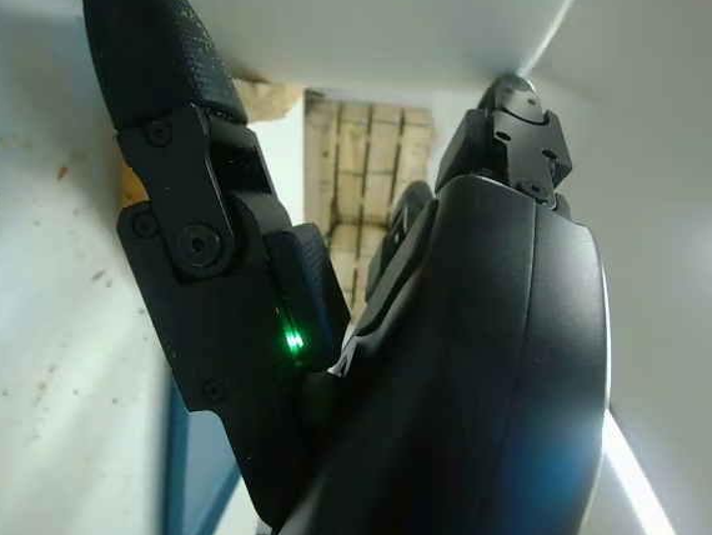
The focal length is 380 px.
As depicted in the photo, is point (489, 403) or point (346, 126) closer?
point (489, 403)

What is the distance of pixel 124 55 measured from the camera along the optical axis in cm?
6.7

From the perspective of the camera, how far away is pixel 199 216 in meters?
0.071

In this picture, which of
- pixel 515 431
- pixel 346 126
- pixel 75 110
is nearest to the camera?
pixel 515 431

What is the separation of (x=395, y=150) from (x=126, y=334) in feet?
11.398

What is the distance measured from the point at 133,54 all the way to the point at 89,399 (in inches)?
5.28

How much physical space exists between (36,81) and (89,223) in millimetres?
48

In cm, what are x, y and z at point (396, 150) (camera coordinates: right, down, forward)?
(36.8, -106.5, 342.8)

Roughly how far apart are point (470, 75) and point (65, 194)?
0.538 feet

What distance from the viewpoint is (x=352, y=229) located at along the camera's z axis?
391.5 centimetres

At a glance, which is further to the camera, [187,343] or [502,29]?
[502,29]

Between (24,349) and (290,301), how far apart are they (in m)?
0.097

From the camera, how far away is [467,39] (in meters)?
0.144

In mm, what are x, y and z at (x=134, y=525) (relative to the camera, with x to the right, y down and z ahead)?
(-113, 132, 188)

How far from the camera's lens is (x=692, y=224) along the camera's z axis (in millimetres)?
2444

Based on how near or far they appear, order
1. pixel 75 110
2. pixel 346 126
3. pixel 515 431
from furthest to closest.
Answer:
pixel 346 126
pixel 75 110
pixel 515 431

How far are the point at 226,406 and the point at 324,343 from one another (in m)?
0.023

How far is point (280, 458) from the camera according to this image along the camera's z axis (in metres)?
0.075

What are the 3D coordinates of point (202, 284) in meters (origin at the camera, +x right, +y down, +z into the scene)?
(-0.030, 0.003, 0.073)

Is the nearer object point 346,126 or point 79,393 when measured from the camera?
point 79,393

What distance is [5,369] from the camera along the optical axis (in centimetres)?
10.5

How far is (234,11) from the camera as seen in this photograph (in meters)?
0.136

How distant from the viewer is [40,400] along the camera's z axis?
119 mm
